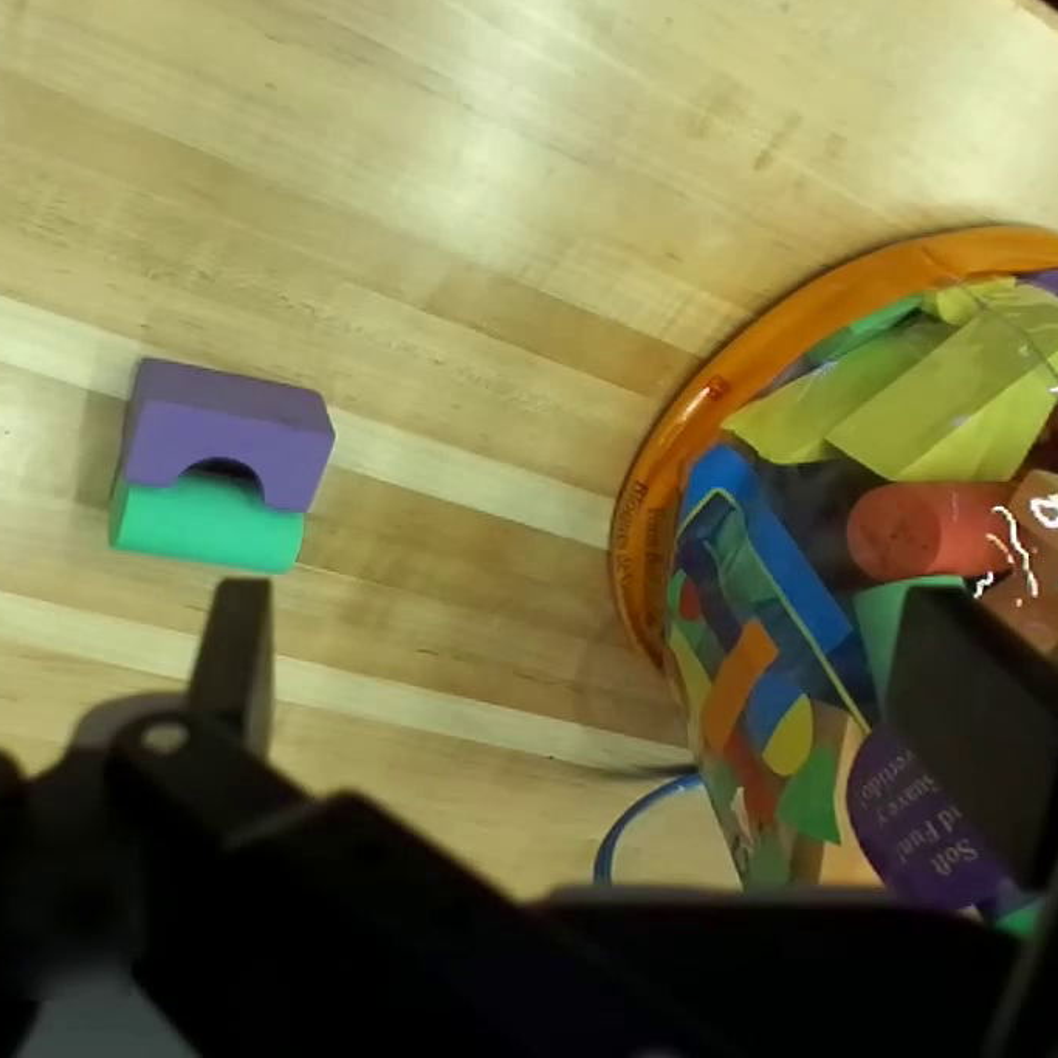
From end to end, how long is the green block at 206,529 in mm? Answer in a sentence. -> The length of the green block at 206,529 is about 77 mm.
open gripper how much for the green block at 206,529 in mm? Answer in a sentence. -> The real width of the green block at 206,529 is roughly 35 mm.
Let me check the distance from the purple block at 230,425 to the green block at 206,529. (Unit: mm) Answer in a sentence. -> The purple block at 230,425 and the green block at 206,529 sit about 47 mm from each other.
How far does the camera sit from the purple block at 230,425 in mm? Answer in a sentence. -> The purple block at 230,425 has a depth from the camera of 428 mm.
